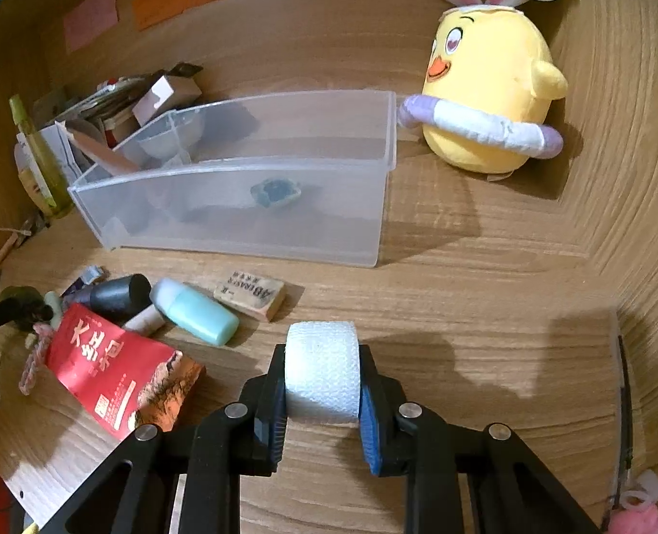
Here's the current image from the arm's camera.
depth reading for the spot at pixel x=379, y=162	13 centimeters
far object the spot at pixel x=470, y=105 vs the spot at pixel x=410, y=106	The spot at pixel x=410, y=106
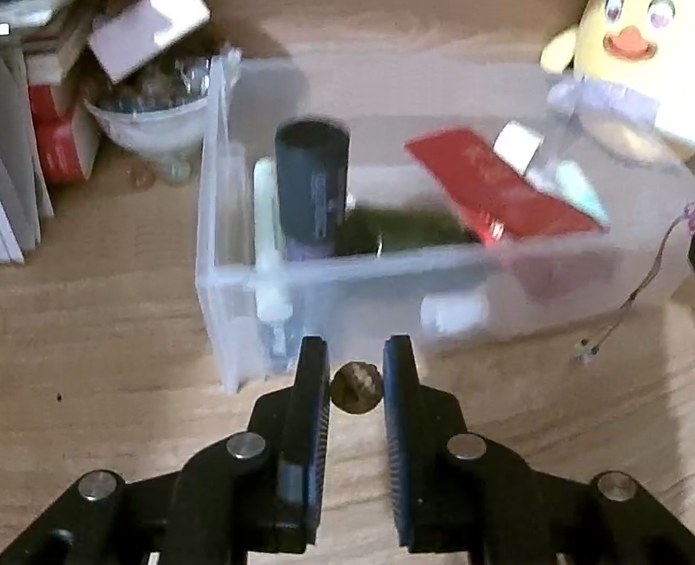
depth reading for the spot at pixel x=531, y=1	36 centimeters
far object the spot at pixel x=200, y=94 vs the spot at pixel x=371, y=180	The spot at pixel x=371, y=180
